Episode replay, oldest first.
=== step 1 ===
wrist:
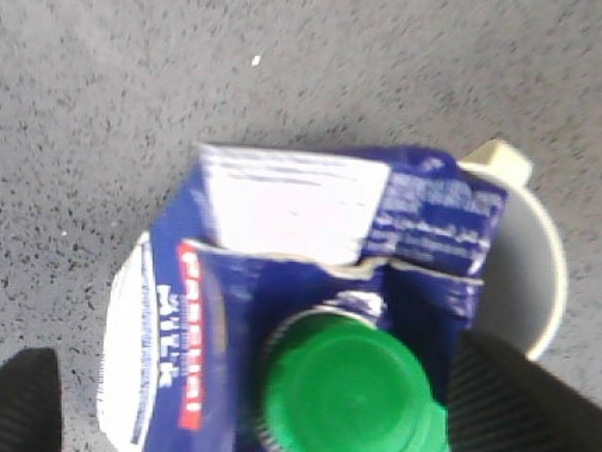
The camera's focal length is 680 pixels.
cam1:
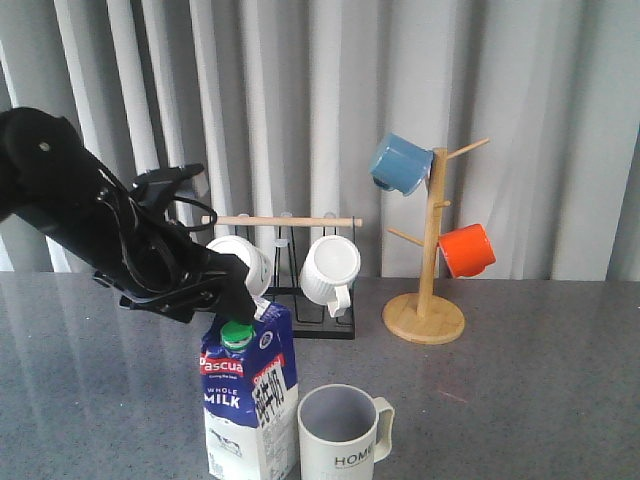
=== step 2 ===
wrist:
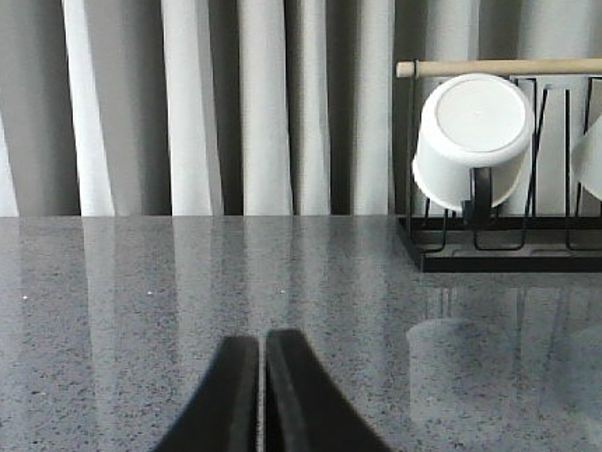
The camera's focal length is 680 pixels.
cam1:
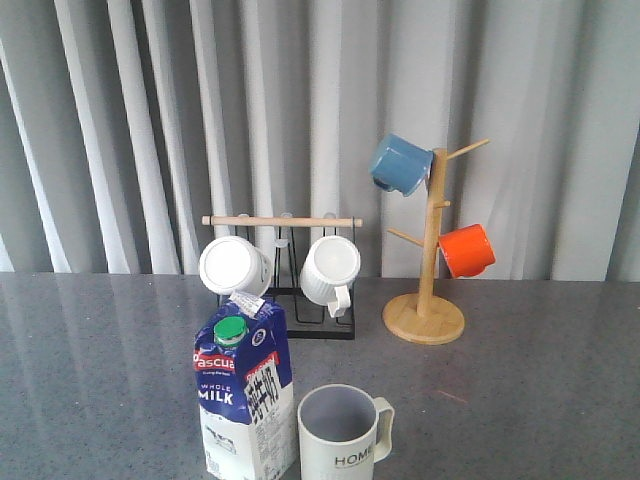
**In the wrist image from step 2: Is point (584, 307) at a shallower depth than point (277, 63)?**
Yep

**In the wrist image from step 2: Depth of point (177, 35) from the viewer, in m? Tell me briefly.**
Roughly 0.742 m.

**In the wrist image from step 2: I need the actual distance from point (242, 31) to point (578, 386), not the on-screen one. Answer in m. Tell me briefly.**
Close to 0.505 m.

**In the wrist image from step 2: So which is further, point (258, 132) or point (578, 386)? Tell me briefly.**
My answer is point (258, 132).

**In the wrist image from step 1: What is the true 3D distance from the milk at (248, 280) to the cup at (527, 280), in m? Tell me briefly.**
Estimated: 0.183 m.

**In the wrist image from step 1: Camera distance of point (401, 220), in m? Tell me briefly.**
Roughly 0.144 m.

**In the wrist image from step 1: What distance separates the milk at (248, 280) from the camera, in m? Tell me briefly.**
It's roughly 0.139 m from the lens.

